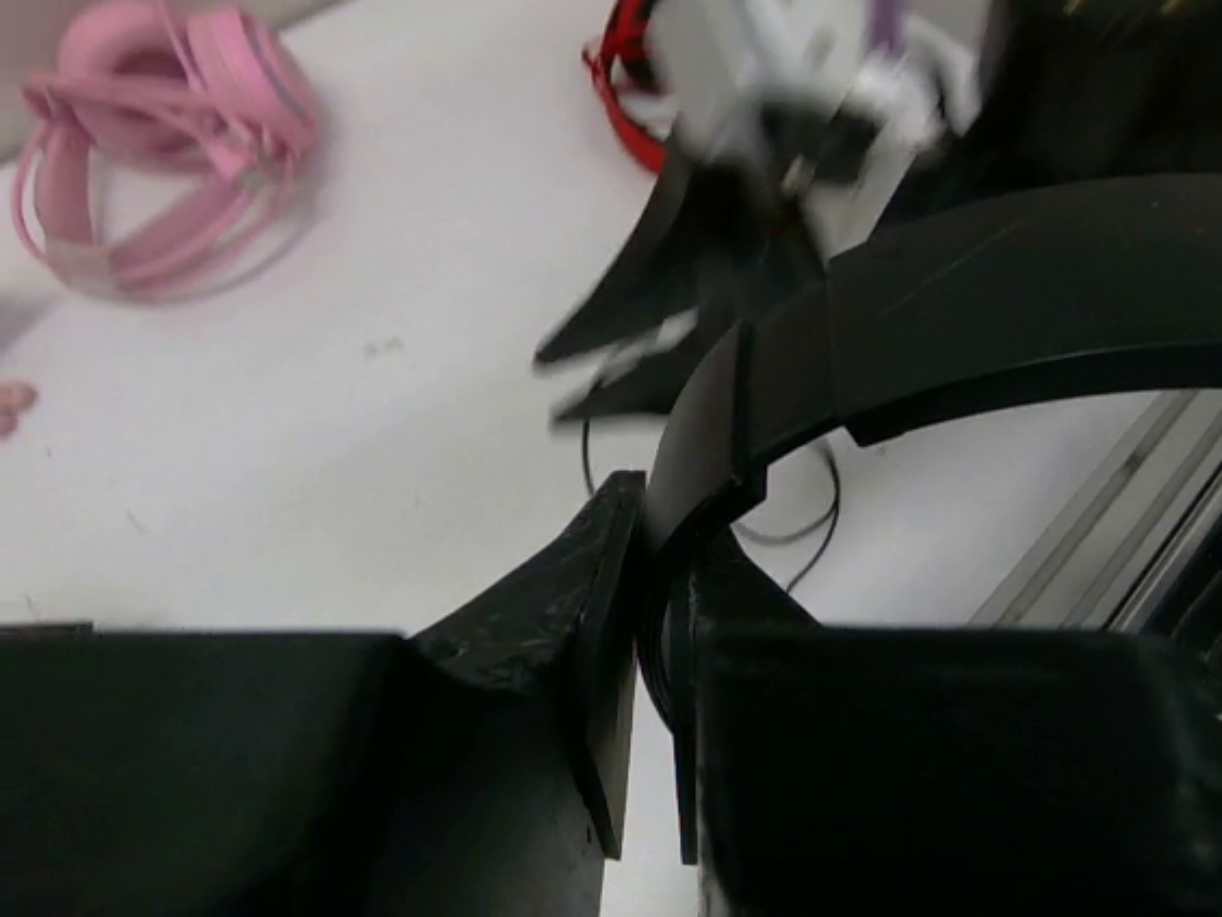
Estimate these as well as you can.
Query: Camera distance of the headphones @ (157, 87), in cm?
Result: 54.1 cm
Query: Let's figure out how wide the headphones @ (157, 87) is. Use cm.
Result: 17.6 cm
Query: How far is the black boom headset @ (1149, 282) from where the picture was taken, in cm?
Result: 7.3 cm
